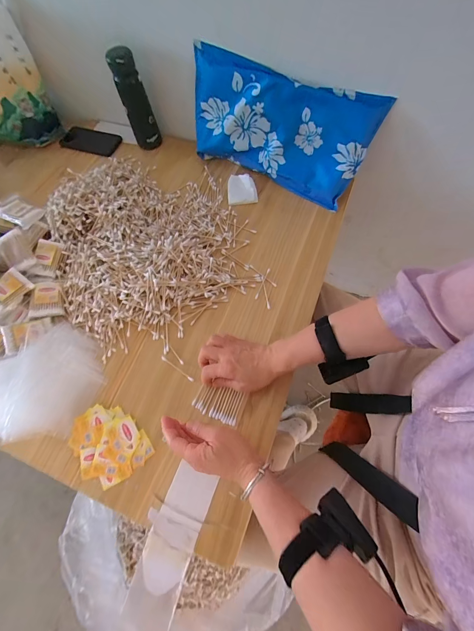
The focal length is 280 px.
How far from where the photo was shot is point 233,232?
22.56 inches

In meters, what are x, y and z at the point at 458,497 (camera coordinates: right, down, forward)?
(0.170, 0.140, 0.213)

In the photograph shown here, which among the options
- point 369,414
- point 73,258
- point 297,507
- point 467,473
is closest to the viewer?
point 467,473

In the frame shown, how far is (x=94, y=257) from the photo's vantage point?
53.3cm

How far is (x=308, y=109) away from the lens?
0.496 meters

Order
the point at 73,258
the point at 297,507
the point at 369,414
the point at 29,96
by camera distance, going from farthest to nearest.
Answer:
the point at 29,96 → the point at 73,258 → the point at 369,414 → the point at 297,507

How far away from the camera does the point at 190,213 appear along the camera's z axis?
0.595m

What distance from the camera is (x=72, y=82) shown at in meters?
0.661

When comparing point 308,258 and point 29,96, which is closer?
point 308,258

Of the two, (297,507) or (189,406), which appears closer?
(297,507)

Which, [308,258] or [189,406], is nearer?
[189,406]

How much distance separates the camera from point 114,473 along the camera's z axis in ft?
1.373

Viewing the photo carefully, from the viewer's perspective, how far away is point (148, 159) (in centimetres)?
71.2

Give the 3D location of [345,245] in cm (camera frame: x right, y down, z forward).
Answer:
(32.5, -20.9, 81.7)

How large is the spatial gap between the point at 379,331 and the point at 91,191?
61.3 cm

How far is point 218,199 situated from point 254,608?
2.964 feet

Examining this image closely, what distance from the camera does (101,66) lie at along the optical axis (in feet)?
2.023

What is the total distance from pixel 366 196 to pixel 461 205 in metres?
0.208

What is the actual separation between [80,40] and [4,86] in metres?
0.213

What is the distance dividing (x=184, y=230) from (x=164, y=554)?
533 mm

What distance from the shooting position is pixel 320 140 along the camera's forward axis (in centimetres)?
52.8

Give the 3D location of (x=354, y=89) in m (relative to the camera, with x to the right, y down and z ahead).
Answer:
(0.196, -0.376, 0.450)

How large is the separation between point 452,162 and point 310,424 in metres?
0.718
